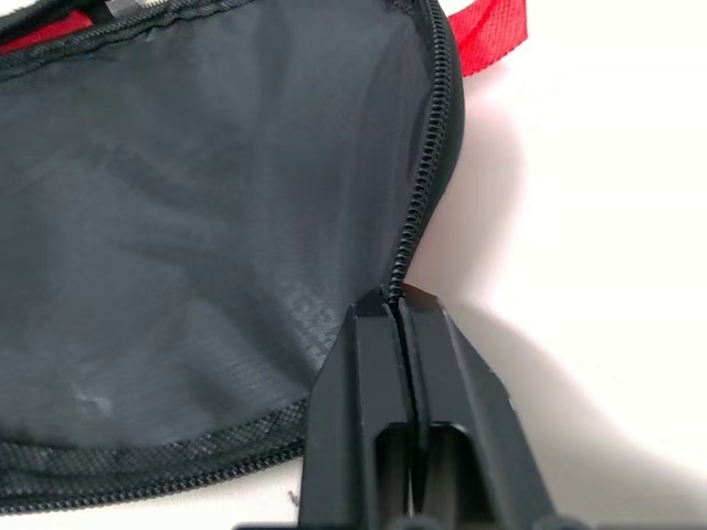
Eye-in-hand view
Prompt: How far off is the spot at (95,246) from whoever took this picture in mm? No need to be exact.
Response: Approx. 140 mm.

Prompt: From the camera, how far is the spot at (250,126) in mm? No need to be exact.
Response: Approx. 146 mm.

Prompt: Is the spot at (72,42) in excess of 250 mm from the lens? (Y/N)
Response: N.

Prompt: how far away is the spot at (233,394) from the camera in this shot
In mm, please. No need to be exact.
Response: Approx. 101 mm.

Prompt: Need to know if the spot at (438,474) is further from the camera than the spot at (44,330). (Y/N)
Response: N.

